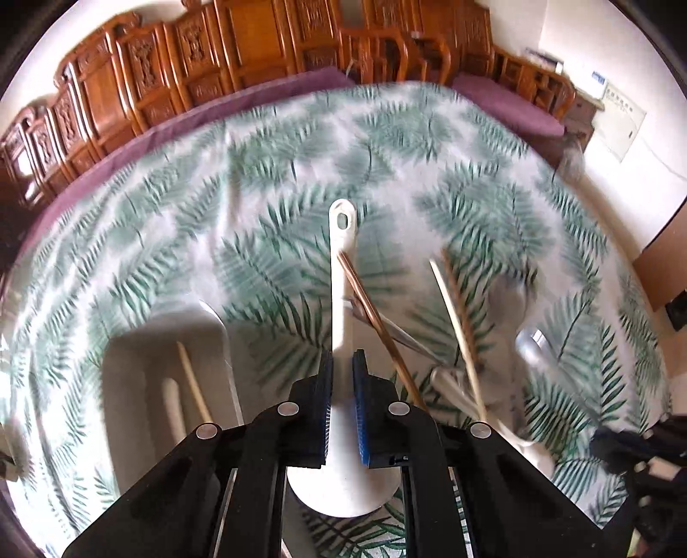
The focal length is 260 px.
The front-to-back separation from the spot at pixel column 217, row 383 back to the spot at pixel column 364, row 132 is 155 millimetres.
The picture puts the spot at pixel column 369, row 77 at a depth of 645 millimetres.
The distance between the lens and the spot at pixel column 246, row 134 is 355 millimetres.
Comparing the spot at pixel column 380, row 129 with the spot at pixel column 503, row 207, the nearer to the camera is the spot at pixel column 503, row 207.
The distance separating the spot at pixel column 246, row 134 and the spot at pixel column 369, row 77 is roughly 580 millimetres.
The estimated depth of the spot at pixel column 444, row 359 from the camera is 186 millimetres.
